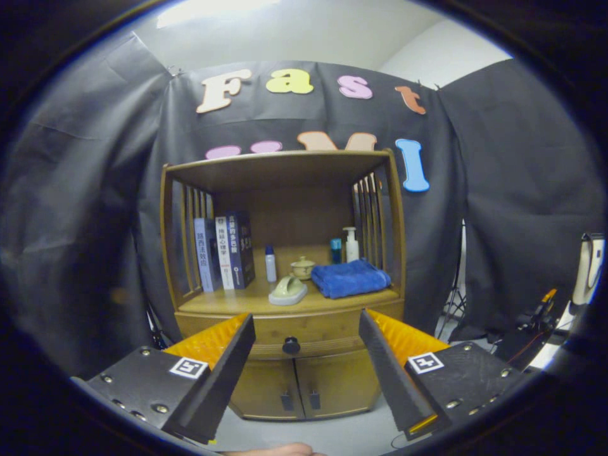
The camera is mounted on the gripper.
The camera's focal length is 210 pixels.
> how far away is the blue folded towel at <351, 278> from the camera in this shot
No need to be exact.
roughly 18 in
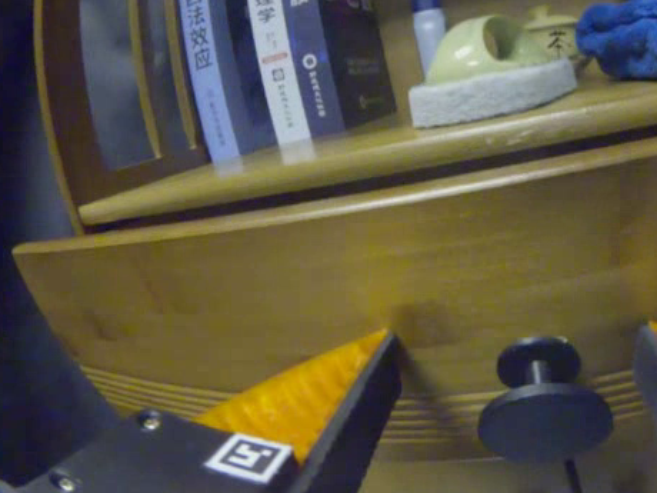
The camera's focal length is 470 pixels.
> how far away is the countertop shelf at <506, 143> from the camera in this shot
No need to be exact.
roughly 6 in
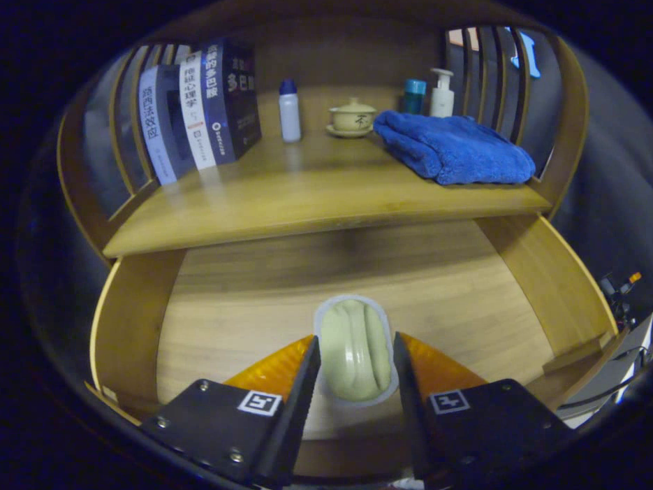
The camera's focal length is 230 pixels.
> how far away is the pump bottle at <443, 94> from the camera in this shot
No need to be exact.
roughly 11 in
